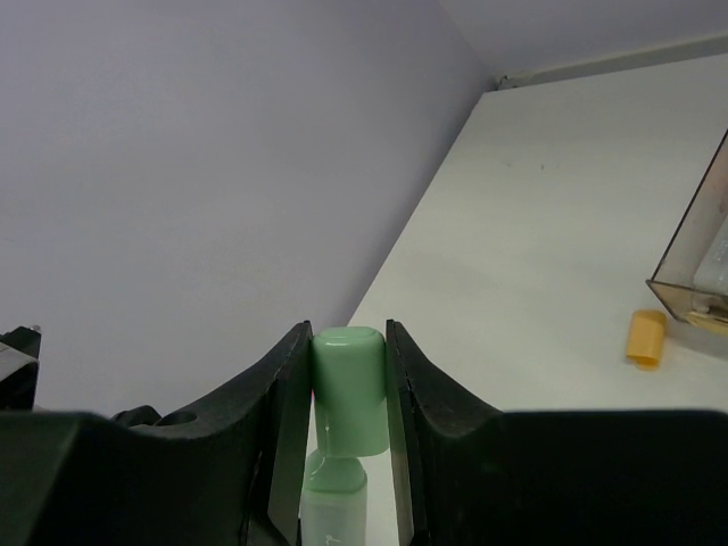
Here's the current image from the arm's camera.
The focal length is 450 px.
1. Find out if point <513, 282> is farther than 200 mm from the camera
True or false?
true
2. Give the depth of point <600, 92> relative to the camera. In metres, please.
The estimated depth of point <600, 92> from the camera is 0.525 m.
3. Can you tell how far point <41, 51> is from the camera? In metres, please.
Measured from the camera, point <41, 51> is 0.428 m away.
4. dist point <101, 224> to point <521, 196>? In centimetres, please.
distance from point <101, 224> to point <521, 196> is roughly 47.5 cm
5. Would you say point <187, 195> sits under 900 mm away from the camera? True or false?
true
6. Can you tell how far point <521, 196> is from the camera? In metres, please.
Point <521, 196> appears at a camera distance of 0.531 m.
